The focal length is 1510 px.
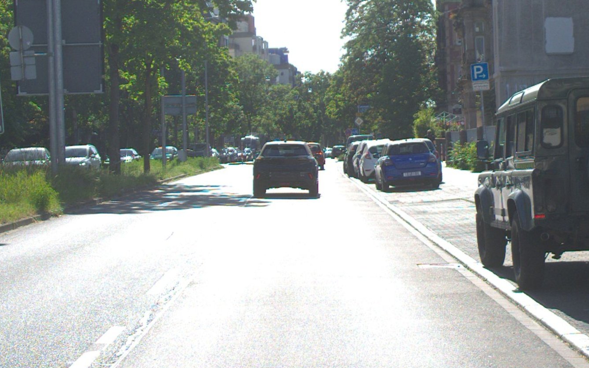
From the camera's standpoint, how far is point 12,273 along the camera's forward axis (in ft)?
56.9

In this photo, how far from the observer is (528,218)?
48.0 feet

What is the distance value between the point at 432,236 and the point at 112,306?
36.2ft

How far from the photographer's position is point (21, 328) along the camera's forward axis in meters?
12.5

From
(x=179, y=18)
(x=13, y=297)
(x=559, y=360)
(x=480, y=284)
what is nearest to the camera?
(x=559, y=360)

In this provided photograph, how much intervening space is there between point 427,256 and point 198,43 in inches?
1618

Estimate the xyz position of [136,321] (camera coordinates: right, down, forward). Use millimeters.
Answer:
(-1300, 1127, 12492)

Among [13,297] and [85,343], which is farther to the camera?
[13,297]

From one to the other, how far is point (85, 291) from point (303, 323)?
3384 millimetres

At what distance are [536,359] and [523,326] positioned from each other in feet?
6.33

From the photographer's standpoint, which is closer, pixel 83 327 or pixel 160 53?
pixel 83 327

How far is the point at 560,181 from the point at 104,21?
29.7 m

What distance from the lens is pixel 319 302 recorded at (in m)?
14.0

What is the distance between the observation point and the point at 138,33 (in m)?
49.8

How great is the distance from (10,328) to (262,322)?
207 cm

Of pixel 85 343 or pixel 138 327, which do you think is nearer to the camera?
pixel 85 343

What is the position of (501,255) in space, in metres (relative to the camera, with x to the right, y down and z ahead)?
(2.39, 0.82, 17.45)

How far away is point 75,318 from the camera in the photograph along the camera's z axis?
1302cm

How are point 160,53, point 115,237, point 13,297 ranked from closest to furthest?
1. point 13,297
2. point 115,237
3. point 160,53

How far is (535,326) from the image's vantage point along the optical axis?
12388mm

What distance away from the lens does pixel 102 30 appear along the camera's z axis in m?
42.4

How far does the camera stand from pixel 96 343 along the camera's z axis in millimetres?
11433

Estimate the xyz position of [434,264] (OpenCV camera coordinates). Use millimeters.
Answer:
(1716, 983, 18615)
